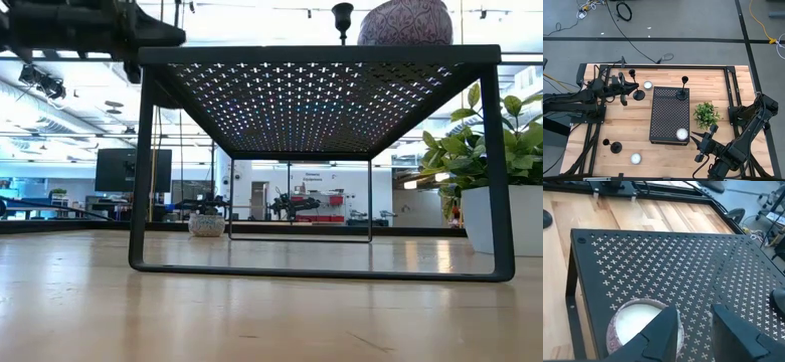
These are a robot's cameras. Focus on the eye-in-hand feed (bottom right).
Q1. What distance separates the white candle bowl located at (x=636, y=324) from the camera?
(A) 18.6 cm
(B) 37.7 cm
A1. A

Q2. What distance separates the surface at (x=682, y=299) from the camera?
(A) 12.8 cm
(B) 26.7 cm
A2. B

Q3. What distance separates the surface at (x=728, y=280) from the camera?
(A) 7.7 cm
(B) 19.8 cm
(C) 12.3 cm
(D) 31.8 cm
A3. D

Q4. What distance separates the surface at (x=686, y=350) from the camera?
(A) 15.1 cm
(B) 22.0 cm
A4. B

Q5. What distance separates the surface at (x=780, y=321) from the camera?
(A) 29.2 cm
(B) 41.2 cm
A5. A

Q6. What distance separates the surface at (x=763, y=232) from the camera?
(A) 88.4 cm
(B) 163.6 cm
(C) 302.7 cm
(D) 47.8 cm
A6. C

